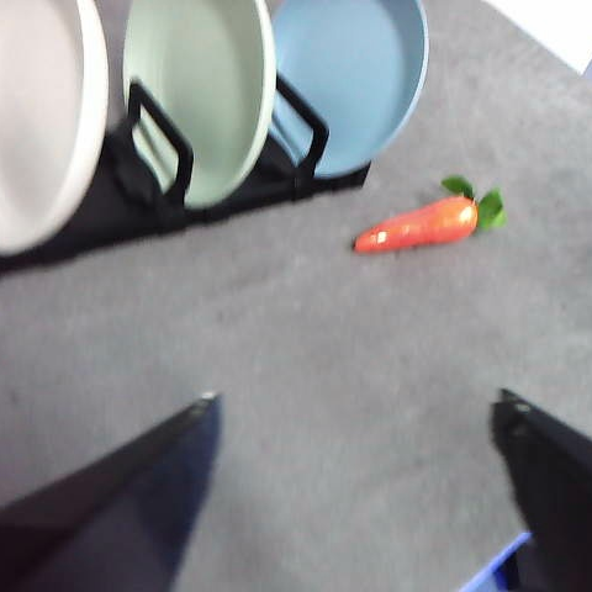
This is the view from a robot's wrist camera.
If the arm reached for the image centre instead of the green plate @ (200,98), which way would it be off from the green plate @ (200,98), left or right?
Right

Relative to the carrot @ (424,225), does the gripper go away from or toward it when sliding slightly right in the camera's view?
Toward

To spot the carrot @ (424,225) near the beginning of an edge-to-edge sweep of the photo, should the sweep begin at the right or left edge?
Right

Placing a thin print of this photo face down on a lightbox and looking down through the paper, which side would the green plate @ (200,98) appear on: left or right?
Right

